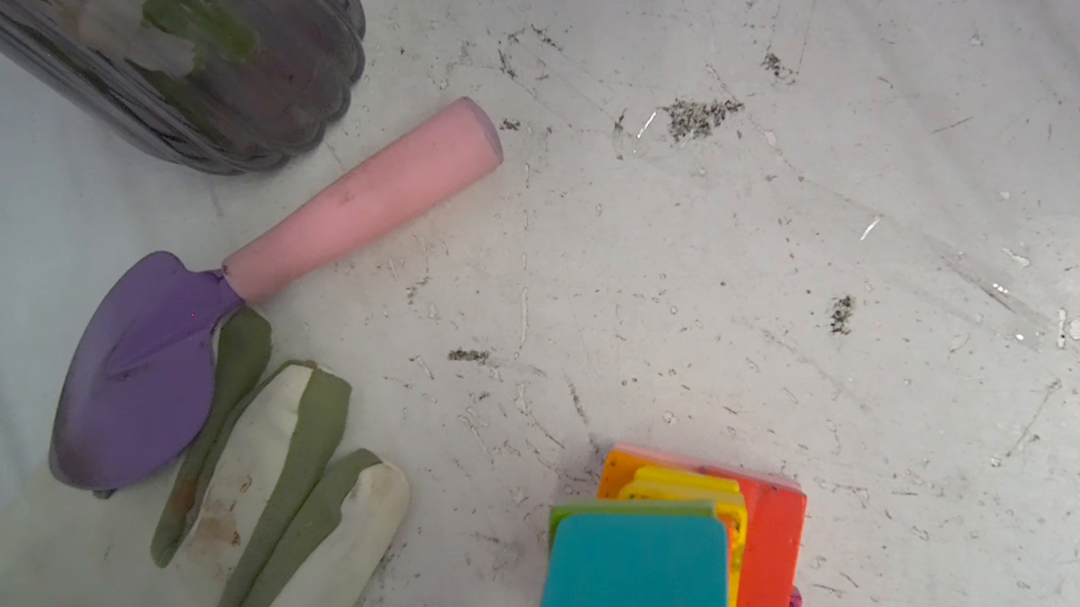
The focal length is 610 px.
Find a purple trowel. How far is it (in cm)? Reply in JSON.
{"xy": [139, 382], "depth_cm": 21.2}
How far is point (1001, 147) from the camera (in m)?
0.207
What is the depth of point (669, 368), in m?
0.213
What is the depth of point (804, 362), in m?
0.206
